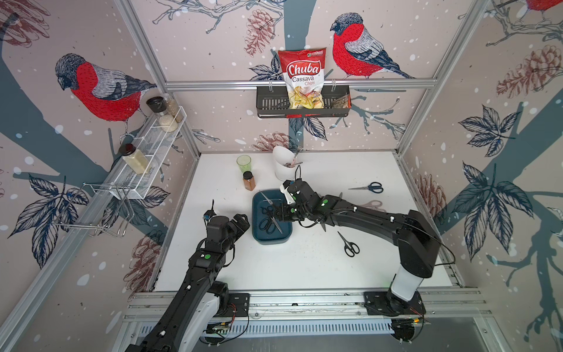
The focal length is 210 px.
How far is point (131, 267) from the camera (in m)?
0.771
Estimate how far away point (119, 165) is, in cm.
69.5
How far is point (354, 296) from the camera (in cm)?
77.6
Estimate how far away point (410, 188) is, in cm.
108.8
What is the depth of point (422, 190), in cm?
107.3
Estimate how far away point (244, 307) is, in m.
0.736
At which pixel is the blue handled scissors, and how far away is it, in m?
(376, 187), 1.070 m
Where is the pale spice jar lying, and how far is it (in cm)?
(137, 160), 67.6 cm
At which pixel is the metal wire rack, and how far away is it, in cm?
(100, 209), 59.7 cm
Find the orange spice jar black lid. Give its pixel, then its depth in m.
(249, 183), 1.028 m
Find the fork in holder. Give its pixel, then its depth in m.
(293, 164), 1.056 m
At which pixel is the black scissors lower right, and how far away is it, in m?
(351, 248), 0.870 m
